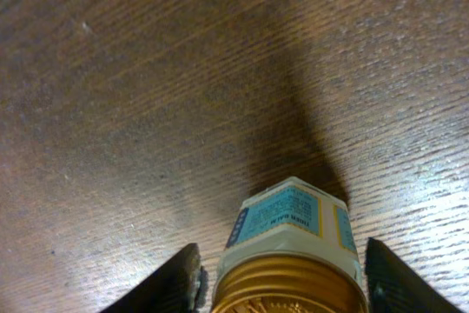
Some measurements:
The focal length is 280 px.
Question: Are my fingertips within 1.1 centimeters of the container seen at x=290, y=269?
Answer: No

